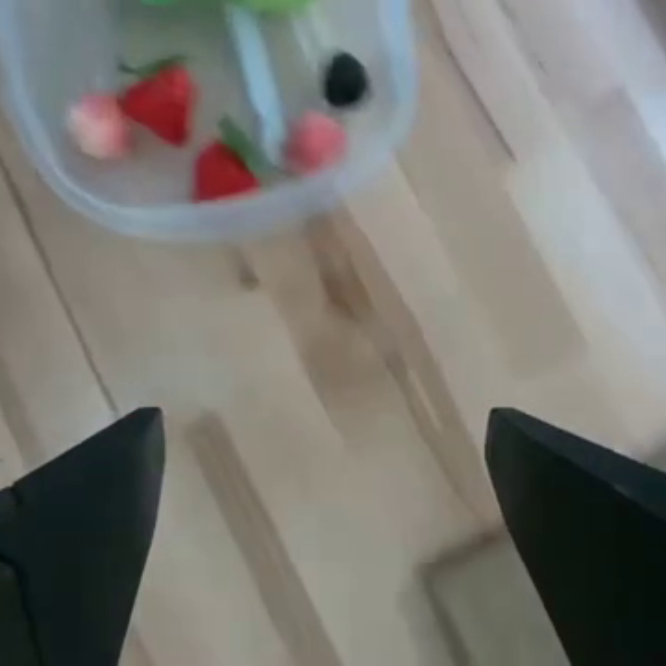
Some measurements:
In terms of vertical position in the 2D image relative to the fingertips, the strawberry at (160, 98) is further up.
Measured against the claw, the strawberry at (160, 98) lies left.
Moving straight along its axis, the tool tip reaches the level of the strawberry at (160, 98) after 188 millimeters.
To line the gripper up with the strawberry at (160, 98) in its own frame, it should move 66 millimeters to the left and 60 millimeters up.
